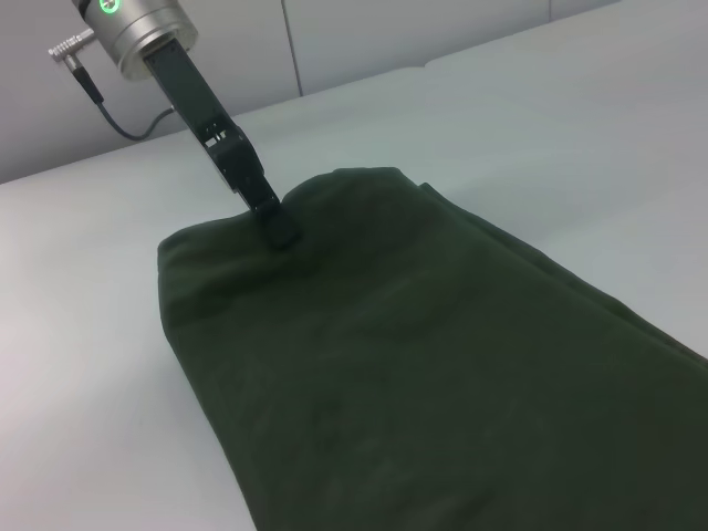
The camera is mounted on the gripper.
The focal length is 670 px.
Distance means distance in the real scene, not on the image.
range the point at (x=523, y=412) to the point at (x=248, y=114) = 580 mm
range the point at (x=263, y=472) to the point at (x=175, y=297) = 184 mm
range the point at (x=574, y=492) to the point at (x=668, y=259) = 198 mm
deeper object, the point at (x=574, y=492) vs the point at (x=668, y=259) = The point at (x=668, y=259)
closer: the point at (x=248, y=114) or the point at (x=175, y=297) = The point at (x=175, y=297)
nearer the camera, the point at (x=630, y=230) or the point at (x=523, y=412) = The point at (x=523, y=412)
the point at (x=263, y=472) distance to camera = 329 mm
